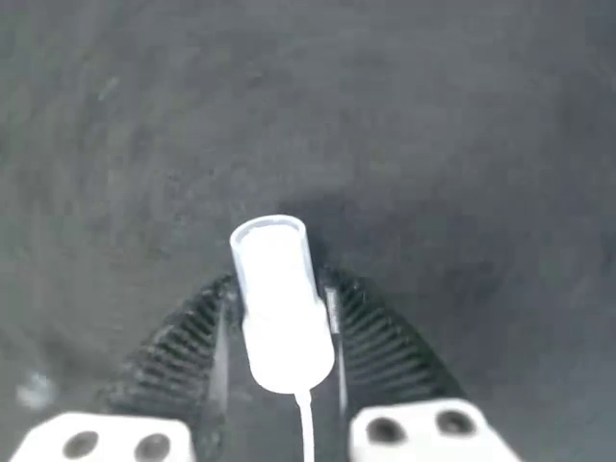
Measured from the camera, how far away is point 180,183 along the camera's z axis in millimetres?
114

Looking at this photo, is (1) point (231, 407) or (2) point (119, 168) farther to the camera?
(1) point (231, 407)

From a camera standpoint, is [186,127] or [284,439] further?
[284,439]

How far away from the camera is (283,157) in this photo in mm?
114

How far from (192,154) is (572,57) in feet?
0.32

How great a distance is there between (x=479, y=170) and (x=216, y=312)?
79 mm

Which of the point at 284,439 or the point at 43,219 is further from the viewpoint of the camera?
the point at 284,439

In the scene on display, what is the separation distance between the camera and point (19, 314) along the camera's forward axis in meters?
0.12

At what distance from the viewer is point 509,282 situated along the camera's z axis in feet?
0.44

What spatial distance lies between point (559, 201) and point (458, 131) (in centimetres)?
3.8

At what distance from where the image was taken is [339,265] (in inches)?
5.01

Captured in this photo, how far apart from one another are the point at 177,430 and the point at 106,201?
0.211 feet

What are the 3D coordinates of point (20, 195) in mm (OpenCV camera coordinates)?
(-72, -7, 112)

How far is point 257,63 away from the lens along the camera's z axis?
104 mm

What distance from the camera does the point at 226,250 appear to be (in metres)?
0.12

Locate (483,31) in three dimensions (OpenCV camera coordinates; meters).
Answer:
(0.044, -0.046, 0.105)

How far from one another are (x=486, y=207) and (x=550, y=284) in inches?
1.39

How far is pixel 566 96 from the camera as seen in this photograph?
11.3 cm

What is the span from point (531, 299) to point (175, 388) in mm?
109

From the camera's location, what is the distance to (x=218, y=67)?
104 mm

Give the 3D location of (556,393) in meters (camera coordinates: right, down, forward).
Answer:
(0.088, 0.059, 0.152)
